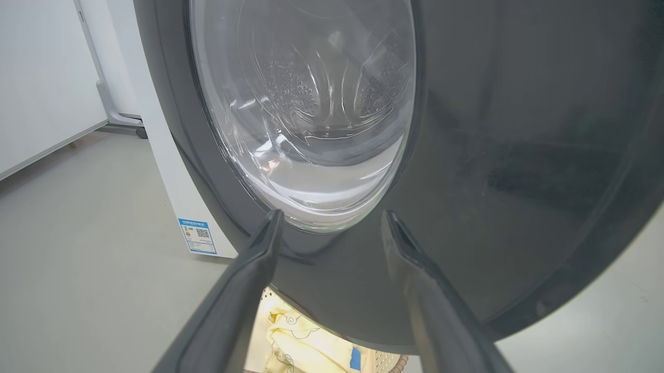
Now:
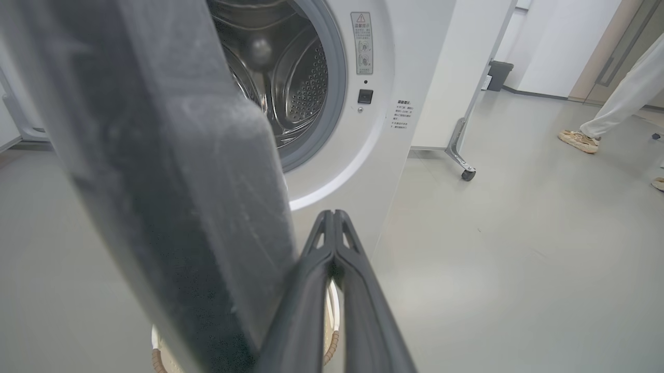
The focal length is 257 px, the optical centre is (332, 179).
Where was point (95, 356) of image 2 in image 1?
[160, 322]
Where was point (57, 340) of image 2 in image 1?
[128, 301]
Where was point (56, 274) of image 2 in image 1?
[133, 240]
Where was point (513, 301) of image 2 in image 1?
[605, 337]
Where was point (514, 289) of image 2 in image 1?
[607, 324]
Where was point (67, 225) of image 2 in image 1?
[146, 197]
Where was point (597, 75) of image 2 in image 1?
out of view
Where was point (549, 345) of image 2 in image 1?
out of view
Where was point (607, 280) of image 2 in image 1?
out of view
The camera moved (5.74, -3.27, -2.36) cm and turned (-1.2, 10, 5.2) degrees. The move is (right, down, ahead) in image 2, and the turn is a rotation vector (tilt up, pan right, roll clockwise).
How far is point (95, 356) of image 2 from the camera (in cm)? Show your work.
Same point in image 1: (160, 322)
Lens distortion: too large to triangulate
Estimated depth: about 44.9 cm
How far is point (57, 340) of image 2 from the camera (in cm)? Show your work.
Same point in image 1: (128, 301)
Lens distortion: too large to triangulate
Estimated depth: about 45.8 cm
